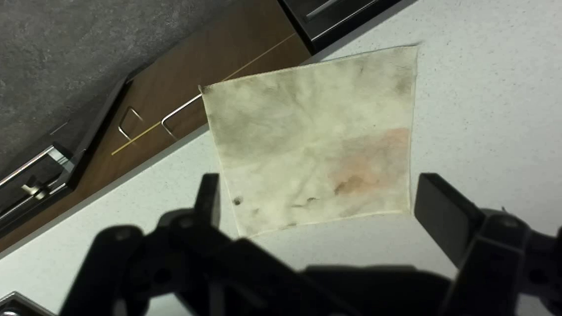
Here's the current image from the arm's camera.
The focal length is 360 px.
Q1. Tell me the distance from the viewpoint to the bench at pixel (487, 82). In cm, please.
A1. 50.7 centimetres

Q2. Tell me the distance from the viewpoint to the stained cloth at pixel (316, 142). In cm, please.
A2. 54.6 centimetres

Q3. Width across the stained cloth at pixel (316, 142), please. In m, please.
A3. 0.289 metres

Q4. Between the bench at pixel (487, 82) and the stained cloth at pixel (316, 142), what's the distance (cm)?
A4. 24.7 centimetres

